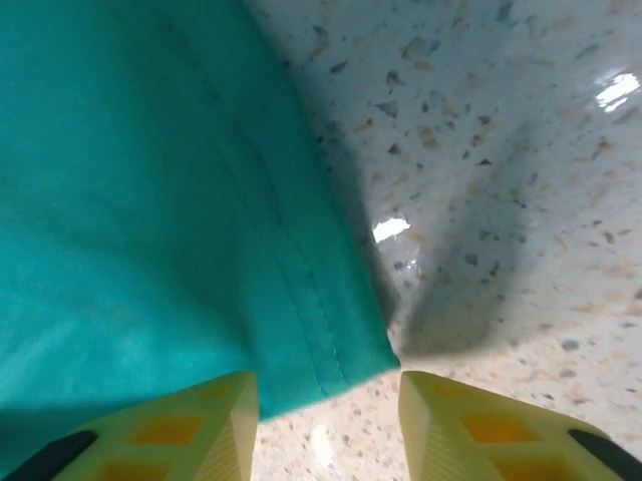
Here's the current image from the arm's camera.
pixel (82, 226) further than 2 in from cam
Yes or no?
yes
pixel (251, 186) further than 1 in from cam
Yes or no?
yes
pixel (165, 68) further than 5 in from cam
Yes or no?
no
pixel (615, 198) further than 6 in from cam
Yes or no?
no
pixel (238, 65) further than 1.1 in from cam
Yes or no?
yes
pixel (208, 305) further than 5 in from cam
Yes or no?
no
